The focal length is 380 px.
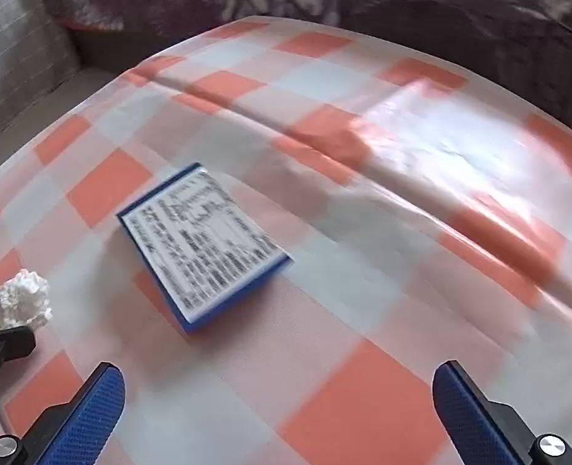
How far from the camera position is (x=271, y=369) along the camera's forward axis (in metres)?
0.158

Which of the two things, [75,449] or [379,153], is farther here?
[379,153]

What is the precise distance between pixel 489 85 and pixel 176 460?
331mm

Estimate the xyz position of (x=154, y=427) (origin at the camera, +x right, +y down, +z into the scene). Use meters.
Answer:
(-0.059, 0.087, 0.148)

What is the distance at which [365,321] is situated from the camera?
0.537 feet

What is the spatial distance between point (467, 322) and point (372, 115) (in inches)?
5.78

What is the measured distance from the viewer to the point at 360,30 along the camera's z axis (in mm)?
357

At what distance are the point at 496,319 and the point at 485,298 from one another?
0.011m

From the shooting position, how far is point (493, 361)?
139 millimetres

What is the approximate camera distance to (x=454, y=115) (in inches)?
9.22

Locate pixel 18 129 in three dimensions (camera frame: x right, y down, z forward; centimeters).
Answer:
(-86.4, -35.4, 98.6)

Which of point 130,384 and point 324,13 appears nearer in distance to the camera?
point 130,384

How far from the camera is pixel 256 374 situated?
0.158m

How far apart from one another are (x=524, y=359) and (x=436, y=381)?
0.066 metres

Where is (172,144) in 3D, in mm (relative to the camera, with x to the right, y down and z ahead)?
(-81, -64, 259)

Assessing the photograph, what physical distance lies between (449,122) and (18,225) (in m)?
0.328

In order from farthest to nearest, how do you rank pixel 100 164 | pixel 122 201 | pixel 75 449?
pixel 100 164, pixel 122 201, pixel 75 449

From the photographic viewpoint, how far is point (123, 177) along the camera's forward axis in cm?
25.2

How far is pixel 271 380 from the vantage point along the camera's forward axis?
0.508ft

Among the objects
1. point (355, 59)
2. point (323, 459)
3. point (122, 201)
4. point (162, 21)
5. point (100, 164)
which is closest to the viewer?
point (323, 459)

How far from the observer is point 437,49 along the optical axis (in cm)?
30.8

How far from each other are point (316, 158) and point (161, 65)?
0.741 feet
